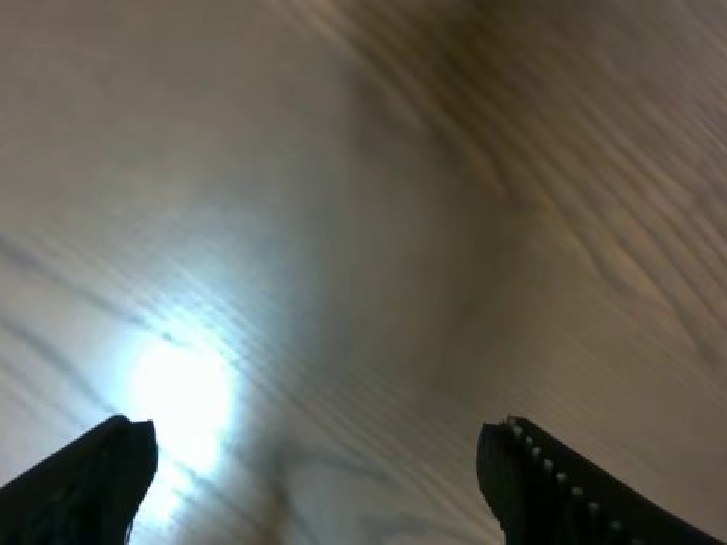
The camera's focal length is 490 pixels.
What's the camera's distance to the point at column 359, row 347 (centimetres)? 29.9 centimetres from the camera.
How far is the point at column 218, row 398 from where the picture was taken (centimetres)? Estimated at 29.5 centimetres.
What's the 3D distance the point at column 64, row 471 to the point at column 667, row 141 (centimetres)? Somewhere around 33.4 centimetres.
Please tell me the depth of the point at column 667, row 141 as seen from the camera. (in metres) 0.298 metres.
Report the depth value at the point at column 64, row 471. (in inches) About 2.6 inches.
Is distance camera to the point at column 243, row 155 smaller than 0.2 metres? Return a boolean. false
